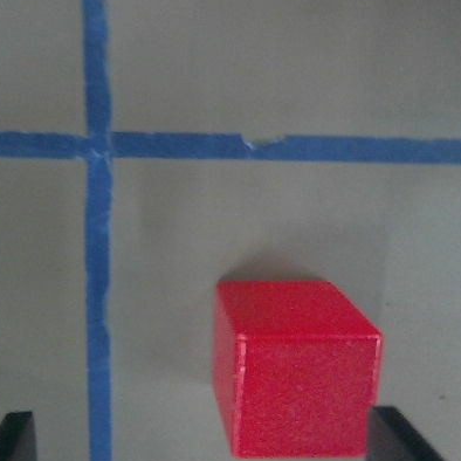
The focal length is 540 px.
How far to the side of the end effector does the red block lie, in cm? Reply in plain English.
Roughly 3.5 cm right for the red block.

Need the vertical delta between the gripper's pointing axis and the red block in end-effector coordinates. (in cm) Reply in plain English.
That's 1.5 cm up, gripper frame.

